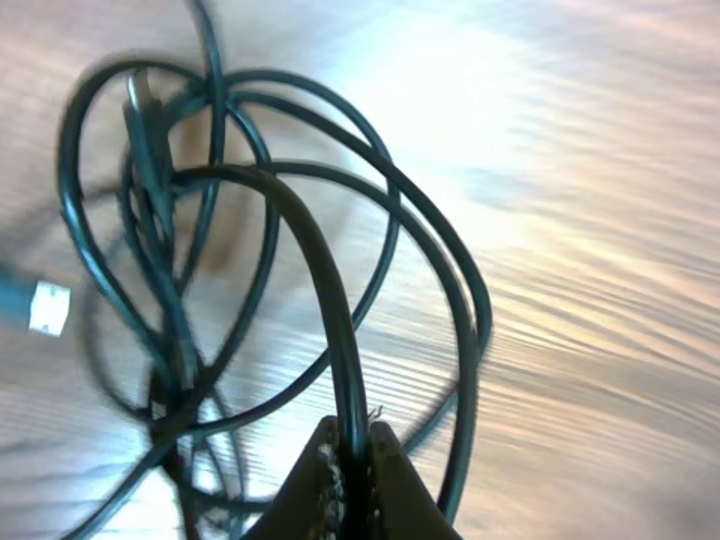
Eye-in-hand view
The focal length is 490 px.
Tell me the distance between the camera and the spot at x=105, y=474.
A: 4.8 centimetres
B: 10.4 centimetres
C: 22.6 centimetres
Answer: C: 22.6 centimetres
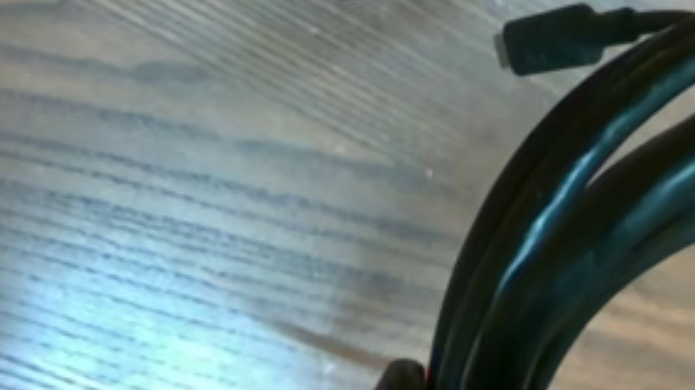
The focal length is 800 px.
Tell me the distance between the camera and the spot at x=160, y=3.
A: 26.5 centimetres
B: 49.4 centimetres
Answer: A: 26.5 centimetres
